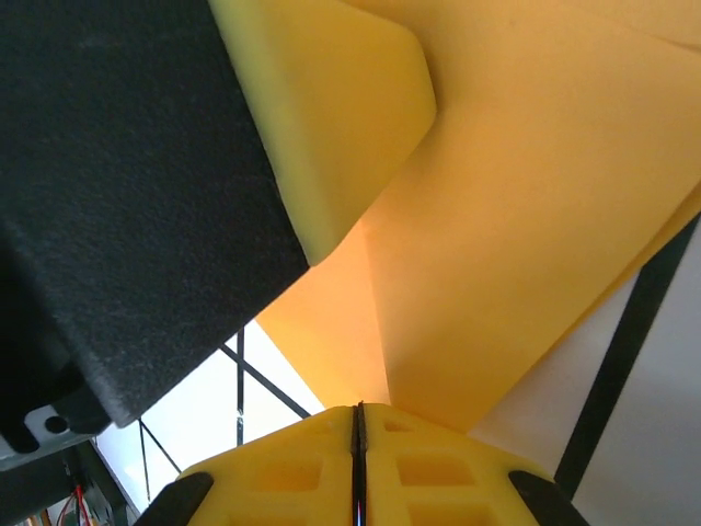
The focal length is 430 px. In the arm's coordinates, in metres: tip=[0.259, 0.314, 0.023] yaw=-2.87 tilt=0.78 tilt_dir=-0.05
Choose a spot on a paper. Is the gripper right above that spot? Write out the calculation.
Paper: at (526, 219)
Going straight down, the gripper lands at: (394, 404)
Offset right in the image: about 0.028 m
Offset up in the image: about 0.045 m
Image right, in the arm's axes = (cos(yaw), sin(yaw)) = (cos(-2.87), sin(-2.87)) = (-0.963, -0.268)
Image up, in the arm's axes = (-sin(yaw), cos(yaw)) = (0.268, -0.963)
Move = offset right * image right + offset up * image up = 0.028 * (-0.963, -0.268) + 0.045 * (0.268, -0.963) = (-0.015, -0.051) m
Target = tip + move = (0.259, 0.314) + (-0.015, -0.051) = (0.244, 0.263) m
Length of the move = sqrt((-0.015)^2 + (-0.051)^2) = 0.053 m
Lined up (within 0.02 m)? 0.053 >= 0.02, so no
